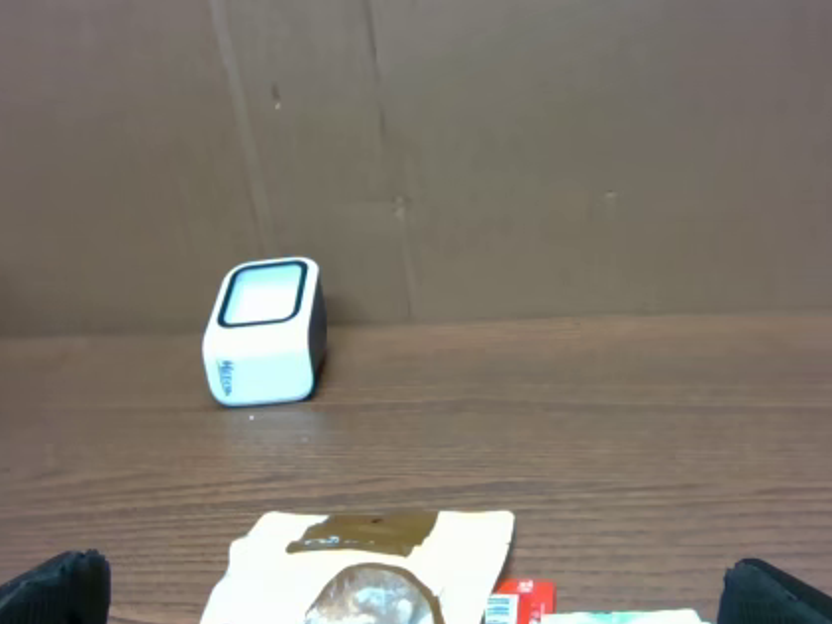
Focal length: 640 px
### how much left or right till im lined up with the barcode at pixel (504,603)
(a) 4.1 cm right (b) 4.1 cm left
(a) 4.1 cm right

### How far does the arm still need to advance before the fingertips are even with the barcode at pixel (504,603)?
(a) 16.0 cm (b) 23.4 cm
(a) 16.0 cm

